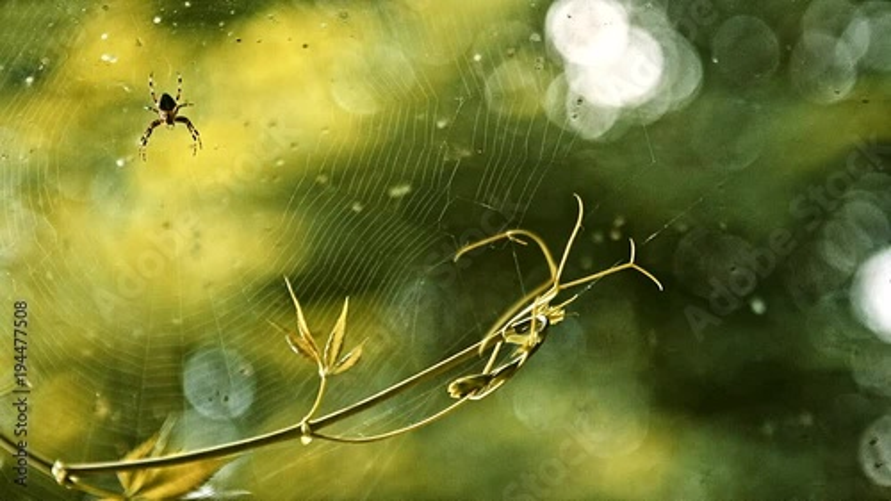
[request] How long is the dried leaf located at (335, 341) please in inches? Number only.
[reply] 0.8
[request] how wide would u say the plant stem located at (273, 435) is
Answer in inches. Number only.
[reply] 0.1
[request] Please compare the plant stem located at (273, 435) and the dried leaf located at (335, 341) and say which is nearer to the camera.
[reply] plant stem
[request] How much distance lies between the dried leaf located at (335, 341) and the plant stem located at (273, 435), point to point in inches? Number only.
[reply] 2.5
